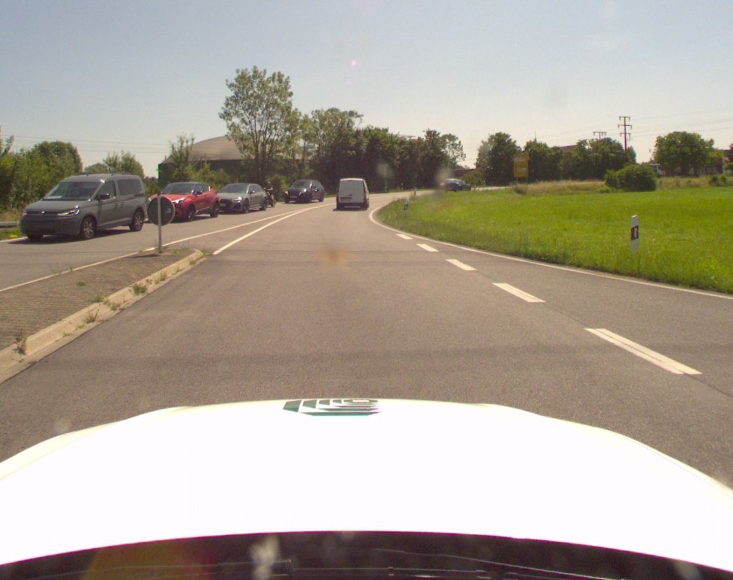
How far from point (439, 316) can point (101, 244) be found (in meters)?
10.6

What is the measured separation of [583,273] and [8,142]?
93.2 ft

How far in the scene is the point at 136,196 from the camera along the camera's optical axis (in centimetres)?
1774

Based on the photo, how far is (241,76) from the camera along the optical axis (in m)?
43.0

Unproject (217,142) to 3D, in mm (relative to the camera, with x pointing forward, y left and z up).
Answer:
(71920, 19474, 18574)

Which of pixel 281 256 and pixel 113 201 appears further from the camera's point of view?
pixel 113 201

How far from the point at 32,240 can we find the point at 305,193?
25032 mm

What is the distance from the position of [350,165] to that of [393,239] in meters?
45.5

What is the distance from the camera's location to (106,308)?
23.2 feet

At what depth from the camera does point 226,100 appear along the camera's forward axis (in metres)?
41.4

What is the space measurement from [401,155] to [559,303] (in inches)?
2717

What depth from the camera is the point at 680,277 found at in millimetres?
9643

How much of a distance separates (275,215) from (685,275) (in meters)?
19.4

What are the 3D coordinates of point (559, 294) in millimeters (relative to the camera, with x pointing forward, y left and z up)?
(8519, -2670, -20)

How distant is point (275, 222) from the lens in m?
22.2

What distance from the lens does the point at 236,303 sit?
764cm

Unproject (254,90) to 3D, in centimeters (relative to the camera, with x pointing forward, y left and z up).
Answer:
(4236, 870, 1501)

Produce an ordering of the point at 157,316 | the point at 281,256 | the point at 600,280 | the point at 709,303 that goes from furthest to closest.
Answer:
the point at 281,256 → the point at 600,280 → the point at 709,303 → the point at 157,316

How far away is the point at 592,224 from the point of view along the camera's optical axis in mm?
24705

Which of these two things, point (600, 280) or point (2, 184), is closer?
point (600, 280)

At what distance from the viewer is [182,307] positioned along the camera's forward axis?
23.7 ft

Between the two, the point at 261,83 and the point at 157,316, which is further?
the point at 261,83

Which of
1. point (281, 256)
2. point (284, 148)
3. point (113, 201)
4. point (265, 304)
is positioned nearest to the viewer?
point (265, 304)
